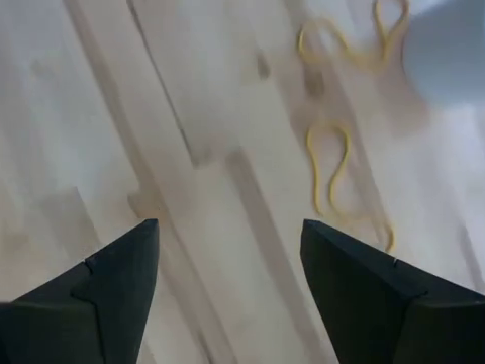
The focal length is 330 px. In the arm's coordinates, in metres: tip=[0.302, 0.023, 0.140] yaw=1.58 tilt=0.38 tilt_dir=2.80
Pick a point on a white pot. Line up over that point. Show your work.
White pot: pixel (470, 51)
Where the gripper would land: (193, 204)
Gap right in the image ≈ 0.194 m
Gap up in the image ≈ 0.113 m
Image right, in the arm's axes = (cos(yaw), sin(yaw)) = (cos(1.58), sin(1.58)) = (-0.009, 1.000)
Image up, in the arm's axes = (-sin(yaw), cos(yaw)) = (-1.000, -0.009)
Move = gap right · image right + gap up · image up = 0.194 · (-0.009, 1.000) + 0.113 · (-1.000, -0.009) = (-0.115, 0.193) m
Goal = tip + move = (0.302, 0.023) + (-0.115, 0.193) = (0.187, 0.216) m
Distance to move = √((-0.115)² + 0.193²) = 0.225 m
Lined up to begin with (within 0.02 m)? 0.225 ≥ 0.02, so no
